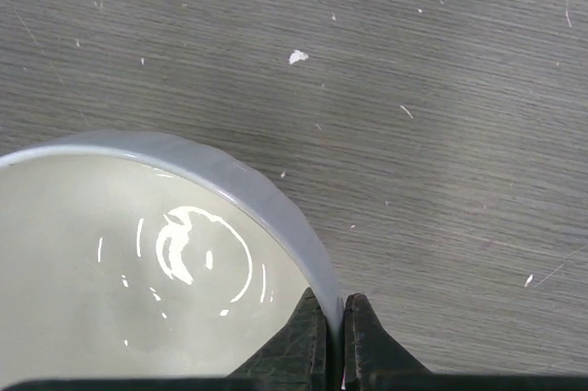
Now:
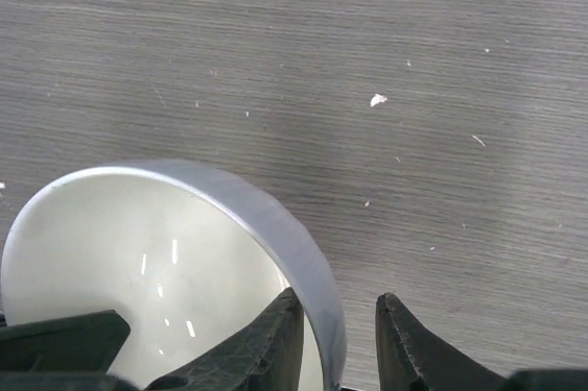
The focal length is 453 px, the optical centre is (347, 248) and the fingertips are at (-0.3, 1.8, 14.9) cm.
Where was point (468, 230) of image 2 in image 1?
[391, 208]
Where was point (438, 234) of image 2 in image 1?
[359, 211]
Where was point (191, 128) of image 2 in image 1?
[71, 73]
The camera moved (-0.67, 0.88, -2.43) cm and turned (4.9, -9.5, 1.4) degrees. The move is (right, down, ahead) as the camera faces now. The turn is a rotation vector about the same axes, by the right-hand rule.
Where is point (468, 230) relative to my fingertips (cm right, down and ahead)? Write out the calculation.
Same point in image 1: (391, 208)
Lens distortion: small
Corrected for the turn = (391, 208) rotated by (-4.9, 9.5, -1.4) degrees = (468, 244)
Shift in y = 244 - 230 = 14 px
Pixels from centre = 244 - 248 = -4 px
Depth = (focal length * move down - pixels from centre * move ahead) / shift = (453 * 0.88 - (-4) * (-2.43)) / 14 = (398.64 - 9.72) / 14 = 388.92 / 14 = 27.8 cm
Right of the camera = (x - centre x) * depth / focal length = (468 - 347) * 27.8 / 453 = 7.4 cm
Down from the camera = (y - centre y) * depth / focal length = (230 - 248) * 27.8 / 453 = -1.1 cm
Offset = (right, down, depth) - fingertips = (7.4, -1.1, 27.8) - (-0.3, 1.8, 14.9) = (7.7, -2.9, 12.9) cm
Between the fingers? no
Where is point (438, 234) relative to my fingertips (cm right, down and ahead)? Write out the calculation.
Same point in image 1: (359, 211)
Lens distortion: small
Corrected for the turn = (359, 211) rotated by (-4.9, 9.5, -1.4) degrees = (435, 248)
Shift in y = 248 - 234 = 14 px
Pixels from centre = 248 - 248 = 0 px
Depth = (focal length * move down - pixels from centre * move ahead) / shift = (453 * 0.88 - 0 * (-2.43)) / 14 = (398.64 - 0) / 14 = 398.64 / 14 = 28.5 cm
Right of the camera = (x - centre x) * depth / focal length = (438 - 347) * 28.5 / 453 = 5.7 cm
Down from the camera = (y - centre y) * depth / focal length = (234 - 248) * 28.5 / 453 = -0.9 cm
Offset = (right, down, depth) - fingertips = (5.7, -0.9, 28.5) - (-0.3, 1.8, 14.9) = (6.0, -2.7, 13.6) cm
Between the fingers? no
